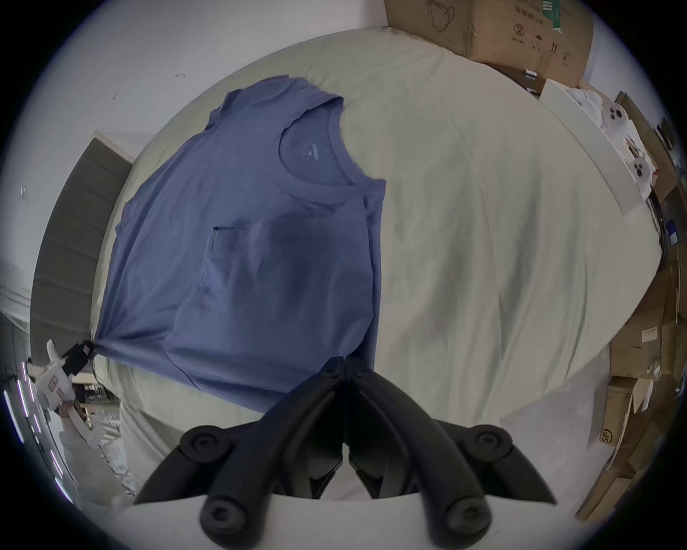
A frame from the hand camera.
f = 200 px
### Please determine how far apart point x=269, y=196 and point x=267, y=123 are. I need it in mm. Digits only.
160

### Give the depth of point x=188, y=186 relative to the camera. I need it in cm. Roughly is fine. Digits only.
25

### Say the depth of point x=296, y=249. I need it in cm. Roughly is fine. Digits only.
18

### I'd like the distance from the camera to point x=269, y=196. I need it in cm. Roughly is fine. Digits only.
20

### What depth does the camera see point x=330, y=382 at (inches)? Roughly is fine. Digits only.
3

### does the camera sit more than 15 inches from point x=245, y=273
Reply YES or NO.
NO

